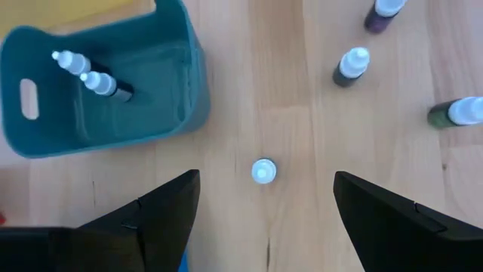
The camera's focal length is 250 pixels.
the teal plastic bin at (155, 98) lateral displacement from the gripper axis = 9.3 centimeters left
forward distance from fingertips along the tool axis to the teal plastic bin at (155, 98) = 12.9 centimeters
